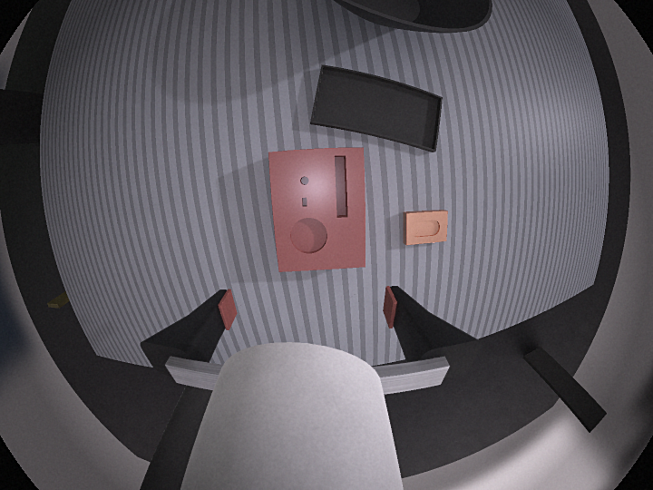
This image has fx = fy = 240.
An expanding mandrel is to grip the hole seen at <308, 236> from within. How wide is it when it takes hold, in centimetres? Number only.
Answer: 4
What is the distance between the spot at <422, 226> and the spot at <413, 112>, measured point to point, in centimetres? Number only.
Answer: 15
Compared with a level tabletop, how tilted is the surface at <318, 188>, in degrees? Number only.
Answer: 0
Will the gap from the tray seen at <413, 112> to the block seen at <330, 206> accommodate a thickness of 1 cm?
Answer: yes
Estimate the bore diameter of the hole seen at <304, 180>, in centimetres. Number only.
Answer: 1
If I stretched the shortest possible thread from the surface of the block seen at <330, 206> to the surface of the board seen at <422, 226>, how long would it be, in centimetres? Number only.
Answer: 6
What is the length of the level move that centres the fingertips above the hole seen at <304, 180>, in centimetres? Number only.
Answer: 6
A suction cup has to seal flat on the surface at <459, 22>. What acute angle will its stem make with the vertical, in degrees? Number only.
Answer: 58
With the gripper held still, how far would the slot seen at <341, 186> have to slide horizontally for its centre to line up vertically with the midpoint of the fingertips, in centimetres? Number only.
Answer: 6
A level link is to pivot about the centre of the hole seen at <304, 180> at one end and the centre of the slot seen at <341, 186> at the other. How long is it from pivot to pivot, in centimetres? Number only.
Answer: 4
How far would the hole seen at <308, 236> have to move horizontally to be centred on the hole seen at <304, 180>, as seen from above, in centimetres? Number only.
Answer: 6
